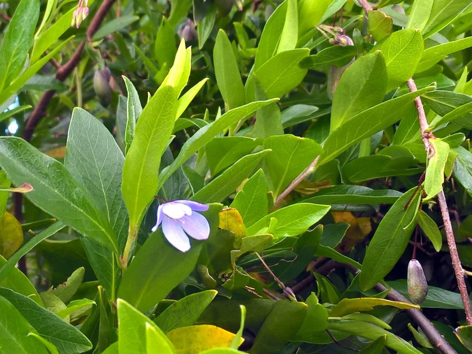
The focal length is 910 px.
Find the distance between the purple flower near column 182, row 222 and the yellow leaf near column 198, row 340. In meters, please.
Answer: 0.025 m
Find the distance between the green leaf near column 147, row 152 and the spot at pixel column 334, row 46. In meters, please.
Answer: 0.088 m
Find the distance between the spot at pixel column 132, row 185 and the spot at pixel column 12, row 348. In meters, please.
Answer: 0.041 m
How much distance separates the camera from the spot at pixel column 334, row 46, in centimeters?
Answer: About 26.0 cm.
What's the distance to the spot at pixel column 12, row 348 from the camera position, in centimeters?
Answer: 18.7 cm.
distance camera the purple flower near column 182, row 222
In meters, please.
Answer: The depth is 0.200 m.
